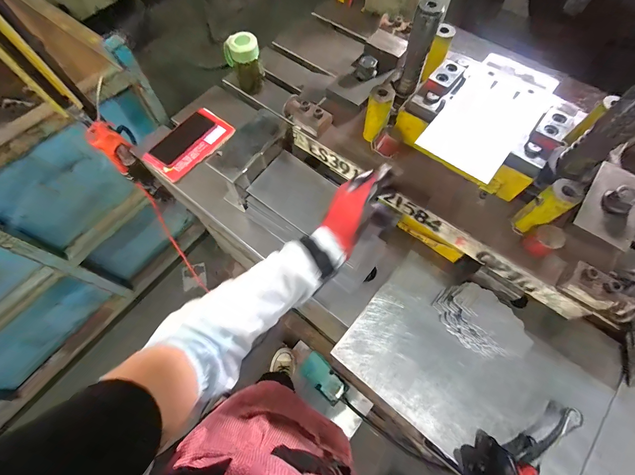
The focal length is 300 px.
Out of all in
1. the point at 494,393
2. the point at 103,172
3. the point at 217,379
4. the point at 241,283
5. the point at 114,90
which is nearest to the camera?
the point at 217,379

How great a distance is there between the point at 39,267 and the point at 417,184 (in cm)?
123.1

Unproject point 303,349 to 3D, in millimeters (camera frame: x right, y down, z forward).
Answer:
(-61, 501, 1362)

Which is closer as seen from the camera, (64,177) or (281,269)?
(281,269)

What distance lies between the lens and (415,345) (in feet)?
1.799

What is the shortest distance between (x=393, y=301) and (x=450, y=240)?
15.3 centimetres

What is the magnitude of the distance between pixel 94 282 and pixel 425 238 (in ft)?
4.298

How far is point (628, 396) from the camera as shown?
1.693ft

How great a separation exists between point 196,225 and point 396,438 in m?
1.357

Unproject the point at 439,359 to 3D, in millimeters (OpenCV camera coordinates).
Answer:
(215, 217, 538)

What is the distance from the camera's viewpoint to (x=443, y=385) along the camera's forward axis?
1.712 ft

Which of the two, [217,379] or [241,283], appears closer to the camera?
[217,379]

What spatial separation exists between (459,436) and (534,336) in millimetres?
244

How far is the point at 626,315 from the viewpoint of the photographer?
418mm

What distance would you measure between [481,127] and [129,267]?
1.557 m

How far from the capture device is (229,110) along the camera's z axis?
83.9 cm

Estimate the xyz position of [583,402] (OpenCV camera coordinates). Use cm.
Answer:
(44.7, 27.7, 51.0)

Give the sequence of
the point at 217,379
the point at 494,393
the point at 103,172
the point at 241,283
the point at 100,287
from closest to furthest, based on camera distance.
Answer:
1. the point at 217,379
2. the point at 241,283
3. the point at 494,393
4. the point at 103,172
5. the point at 100,287

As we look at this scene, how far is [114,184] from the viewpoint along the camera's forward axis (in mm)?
1086

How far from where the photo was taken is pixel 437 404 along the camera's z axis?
509 millimetres

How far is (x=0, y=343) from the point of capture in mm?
1054

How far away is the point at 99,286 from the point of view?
4.156 ft
